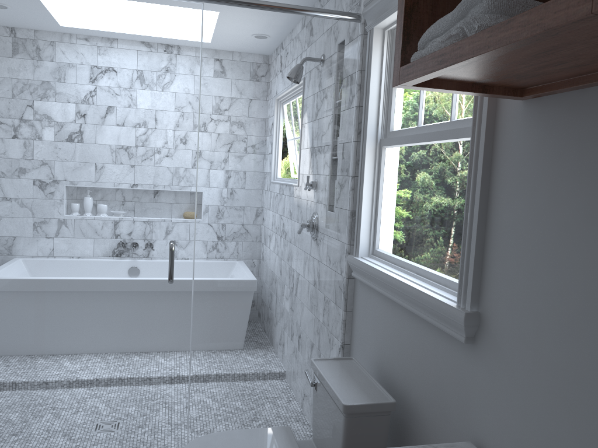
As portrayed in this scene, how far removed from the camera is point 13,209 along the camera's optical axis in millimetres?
5853

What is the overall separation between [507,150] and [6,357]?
16.4ft

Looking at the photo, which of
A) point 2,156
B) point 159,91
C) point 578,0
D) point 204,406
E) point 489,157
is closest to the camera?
point 578,0

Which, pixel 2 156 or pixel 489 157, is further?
pixel 2 156

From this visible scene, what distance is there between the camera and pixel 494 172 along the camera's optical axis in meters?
1.42

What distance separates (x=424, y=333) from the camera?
1778 millimetres

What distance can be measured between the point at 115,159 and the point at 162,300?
2059 millimetres

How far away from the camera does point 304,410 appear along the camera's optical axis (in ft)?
16.4

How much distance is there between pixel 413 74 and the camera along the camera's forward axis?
1118 mm

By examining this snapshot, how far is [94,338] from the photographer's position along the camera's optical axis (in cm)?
498

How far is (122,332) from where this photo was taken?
199 inches

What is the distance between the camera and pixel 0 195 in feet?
19.3

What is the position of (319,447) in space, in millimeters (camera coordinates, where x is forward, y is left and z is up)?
(2044, -80, -881)

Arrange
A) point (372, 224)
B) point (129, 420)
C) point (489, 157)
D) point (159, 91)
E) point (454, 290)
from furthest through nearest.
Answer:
point (159, 91) → point (129, 420) → point (372, 224) → point (454, 290) → point (489, 157)

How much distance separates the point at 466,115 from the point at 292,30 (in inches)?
280

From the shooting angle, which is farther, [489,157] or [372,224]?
[372,224]

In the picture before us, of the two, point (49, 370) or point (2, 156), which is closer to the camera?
point (49, 370)

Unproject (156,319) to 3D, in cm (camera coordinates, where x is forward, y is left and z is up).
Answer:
(517, 143, -96)

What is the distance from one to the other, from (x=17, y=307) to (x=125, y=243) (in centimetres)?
137

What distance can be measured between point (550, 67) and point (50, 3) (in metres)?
6.78

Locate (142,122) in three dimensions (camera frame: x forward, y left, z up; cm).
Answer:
(656, 198, 128)

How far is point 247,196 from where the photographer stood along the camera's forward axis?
6750 mm

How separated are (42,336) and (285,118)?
3.96m
